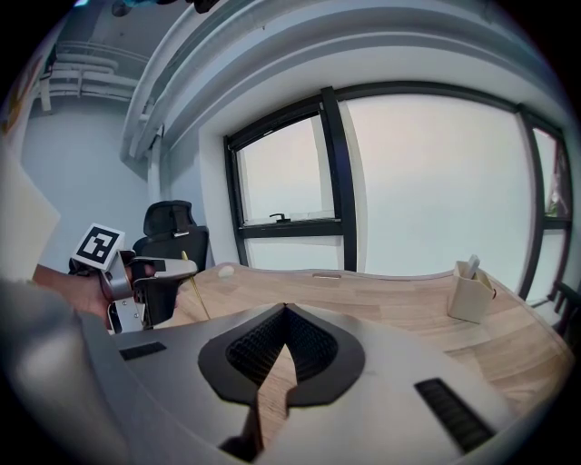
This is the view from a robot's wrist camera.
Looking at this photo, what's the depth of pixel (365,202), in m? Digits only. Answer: 0.745
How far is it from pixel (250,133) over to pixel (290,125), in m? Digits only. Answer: 0.329
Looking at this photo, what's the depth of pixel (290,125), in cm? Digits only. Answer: 81.2
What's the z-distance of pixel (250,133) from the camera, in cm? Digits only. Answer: 90.0
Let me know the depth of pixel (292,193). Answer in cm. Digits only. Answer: 93.0
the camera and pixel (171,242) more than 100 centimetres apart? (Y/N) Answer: N
